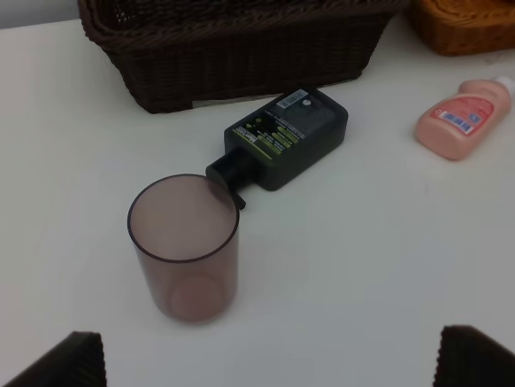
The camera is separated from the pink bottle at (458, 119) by 0.479 meters.
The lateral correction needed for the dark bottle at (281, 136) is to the right.
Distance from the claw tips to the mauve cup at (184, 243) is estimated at 0.271 meters.
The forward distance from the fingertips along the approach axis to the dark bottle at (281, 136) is 0.345 meters.
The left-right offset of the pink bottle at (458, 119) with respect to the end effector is 0.179 meters to the right.
